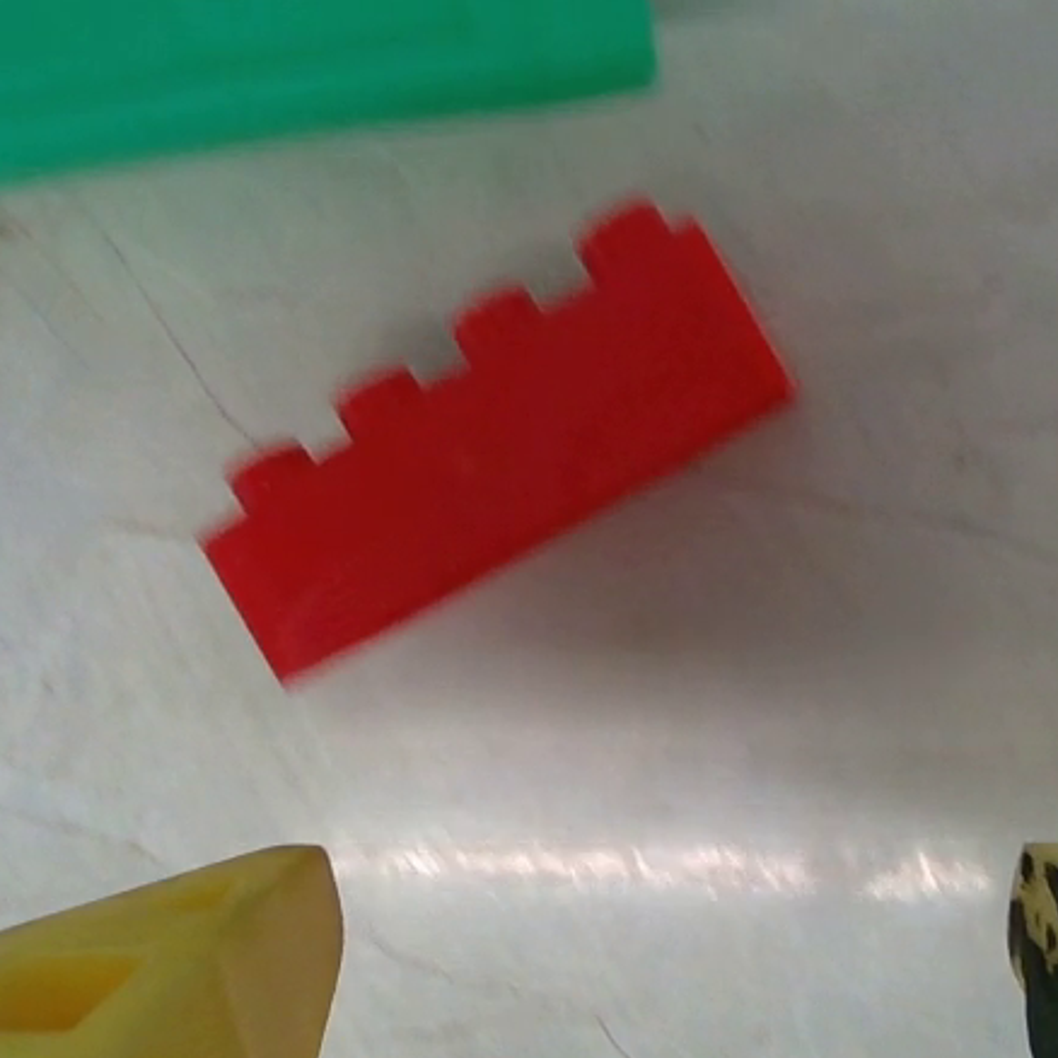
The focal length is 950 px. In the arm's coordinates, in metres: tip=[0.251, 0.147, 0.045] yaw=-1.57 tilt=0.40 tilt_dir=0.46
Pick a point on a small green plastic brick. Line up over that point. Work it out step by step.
Small green plastic brick: at (49, 61)
Going straight down, the gripper lands at: (719, 771)
Error right in the picture ≈ -0.059 m
Error up in the picture ≈ 0.081 m
Picture right, in the arm's axes = (cos(yaw), sin(yaw)) = (cos(-1.57), sin(-1.57)) = (0.001, -1.000)
Picture up, in the arm's axes = (-sin(yaw), cos(yaw)) = (1.000, 0.001)
Move = error right × picture right + error up × picture up = -0.059 × (0.001, -1.000) + 0.081 × (1.000, 0.001) = (0.081, 0.059) m
Goal = tip + move = (0.251, 0.147) + (0.081, 0.059) = (0.332, 0.206) m
Distance to move = √(0.081² + 0.059²) = 0.100 m
Lined up before the move (within 0.02 m)? 0.100 ≥ 0.02, so no
